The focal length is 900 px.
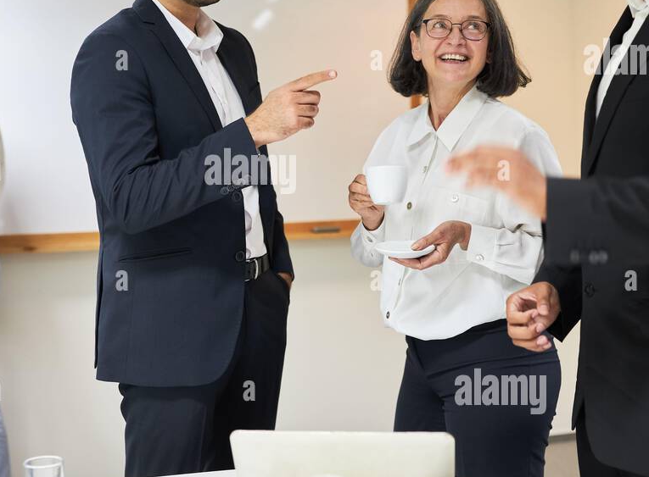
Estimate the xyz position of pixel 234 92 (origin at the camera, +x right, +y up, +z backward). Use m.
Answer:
(-0.21, 0.34, -2.09)

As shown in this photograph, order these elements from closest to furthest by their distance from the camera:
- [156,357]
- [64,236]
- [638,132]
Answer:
[638,132] < [156,357] < [64,236]

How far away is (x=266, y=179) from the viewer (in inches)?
77.0

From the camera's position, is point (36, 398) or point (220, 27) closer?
point (220, 27)

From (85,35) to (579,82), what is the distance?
223 centimetres

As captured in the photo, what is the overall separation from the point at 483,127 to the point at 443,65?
17 cm

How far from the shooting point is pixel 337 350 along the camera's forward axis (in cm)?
385

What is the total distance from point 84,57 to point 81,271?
1785 millimetres

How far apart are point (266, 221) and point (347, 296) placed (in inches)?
71.4

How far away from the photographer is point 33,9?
10.9 ft

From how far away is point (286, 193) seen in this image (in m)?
3.71

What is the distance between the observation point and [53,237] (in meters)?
3.39

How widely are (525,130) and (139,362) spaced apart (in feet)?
3.23

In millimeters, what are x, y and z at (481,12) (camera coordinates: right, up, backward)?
(356, 517, -2067)

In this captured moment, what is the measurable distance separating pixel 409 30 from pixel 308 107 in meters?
0.60

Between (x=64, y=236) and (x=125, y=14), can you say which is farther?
(x=64, y=236)

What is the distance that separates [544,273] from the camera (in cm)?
168

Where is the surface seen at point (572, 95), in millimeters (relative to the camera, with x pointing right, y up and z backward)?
(1134, 661, -4211)

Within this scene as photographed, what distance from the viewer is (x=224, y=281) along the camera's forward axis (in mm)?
1906

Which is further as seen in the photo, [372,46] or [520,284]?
[372,46]

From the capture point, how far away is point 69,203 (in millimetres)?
3421

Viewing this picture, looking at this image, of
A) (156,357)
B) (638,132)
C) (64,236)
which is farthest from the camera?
(64,236)

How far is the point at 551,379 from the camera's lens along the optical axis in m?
1.94
